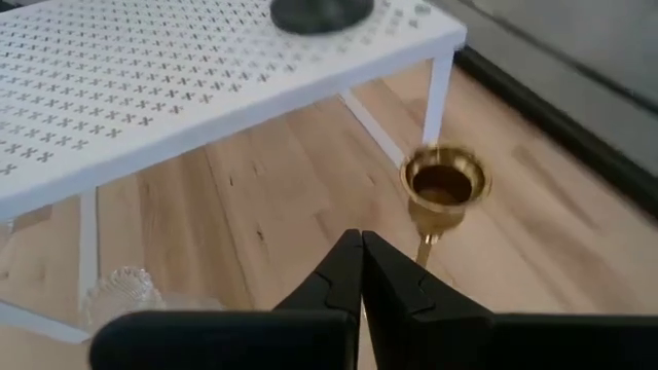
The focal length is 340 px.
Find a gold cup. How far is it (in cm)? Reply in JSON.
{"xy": [444, 174], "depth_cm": 13.4}
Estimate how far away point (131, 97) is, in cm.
18.1
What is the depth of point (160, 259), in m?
0.291
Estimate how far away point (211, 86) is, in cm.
17.8
